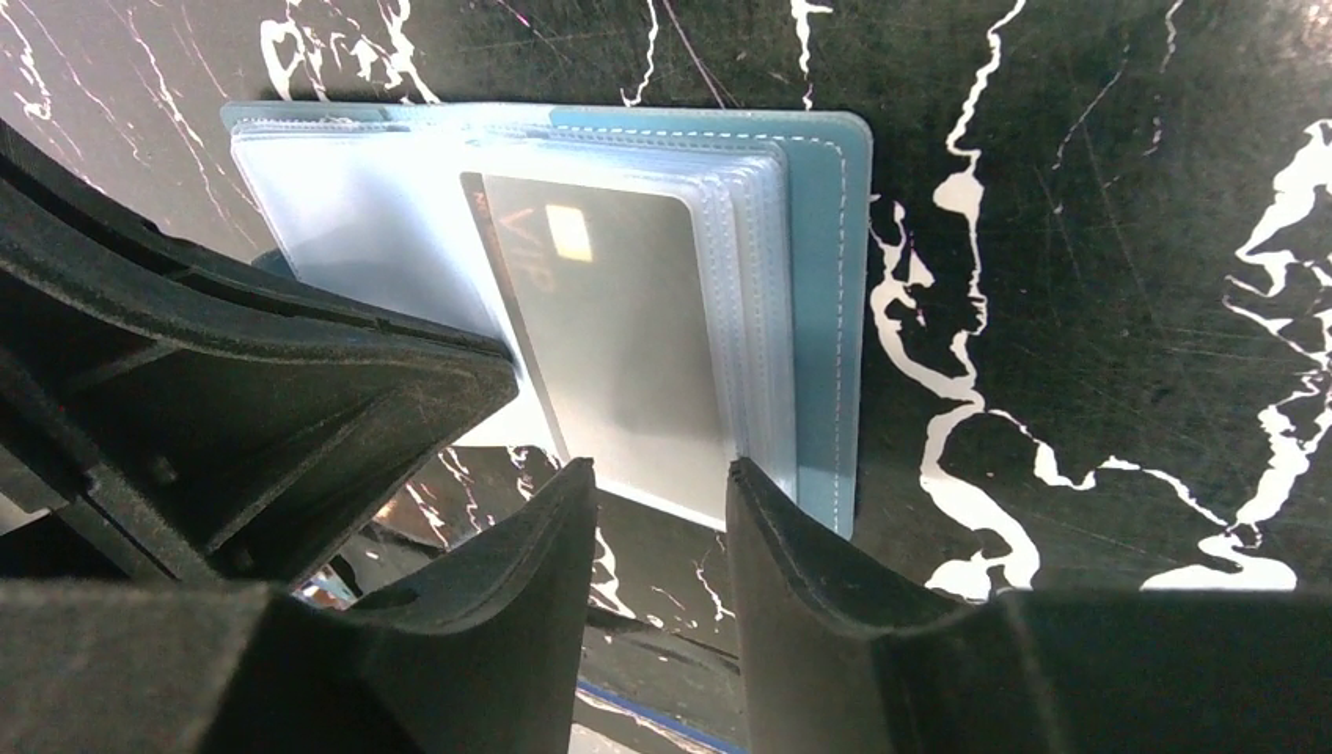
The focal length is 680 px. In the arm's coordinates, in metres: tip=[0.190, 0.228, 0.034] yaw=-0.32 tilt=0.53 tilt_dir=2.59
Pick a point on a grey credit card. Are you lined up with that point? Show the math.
Grey credit card: pixel (621, 346)
Where the gripper would land: (678, 443)
Offset right in the image ≈ -0.014 m
Offset up in the image ≈ 0.024 m
Image right, in the arm's axes = (cos(yaw), sin(yaw)) = (cos(-0.32), sin(-0.32)) = (0.949, -0.315)
Image up, in the arm's axes = (-sin(yaw), cos(yaw)) = (0.315, 0.949)
Move = offset right * image right + offset up * image up = -0.014 * (0.949, -0.315) + 0.024 * (0.315, 0.949) = (-0.006, 0.027) m
Goal = tip + move = (0.190, 0.228) + (-0.006, 0.027) = (0.184, 0.255) m
Distance to move = sqrt((-0.006)^2 + 0.027^2) = 0.028 m
Lined up (within 0.02 m)? 0.028 >= 0.02, so no
